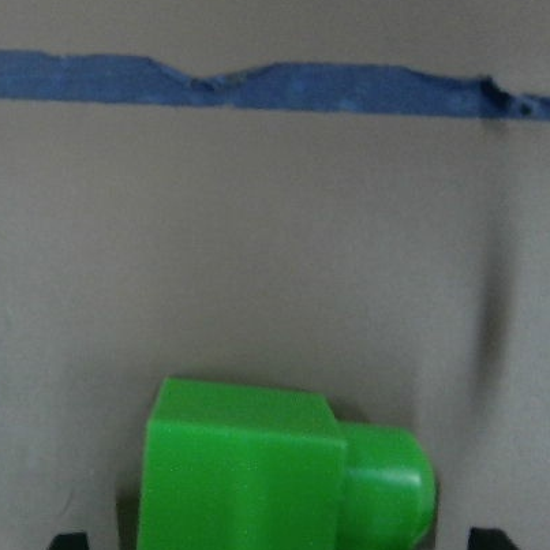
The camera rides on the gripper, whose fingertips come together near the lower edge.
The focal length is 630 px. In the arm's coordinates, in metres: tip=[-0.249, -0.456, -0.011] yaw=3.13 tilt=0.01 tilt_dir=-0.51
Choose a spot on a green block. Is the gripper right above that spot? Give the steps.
Green block: pixel (259, 482)
Where the gripper would land: (274, 546)
Error right in the picture ≈ -0.005 m
Error up in the picture ≈ 0.031 m
Picture right, in the arm's axes = (cos(yaw), sin(yaw)) = (cos(3.13), sin(3.13)) = (-1.000, 0.012)
Picture up, in the arm's axes = (-sin(yaw), cos(yaw)) = (-0.012, -1.000)
Move = error right × picture right + error up × picture up = -0.005 × (-1.000, 0.012) + 0.031 × (-0.012, -1.000) = (0.005, -0.031) m
Target = tip + move = (-0.249, -0.456) + (0.005, -0.031) = (-0.244, -0.487) m
Length of the move = √(0.005² + (-0.031)²) = 0.031 m
Lined up (within 0.02 m)? 0.031 ≥ 0.02, so no
